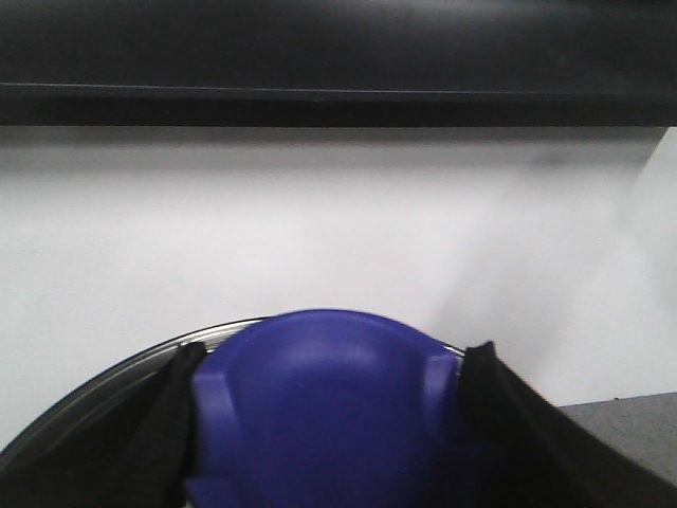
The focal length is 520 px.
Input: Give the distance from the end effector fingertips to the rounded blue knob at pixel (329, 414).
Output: 0.9 centimetres
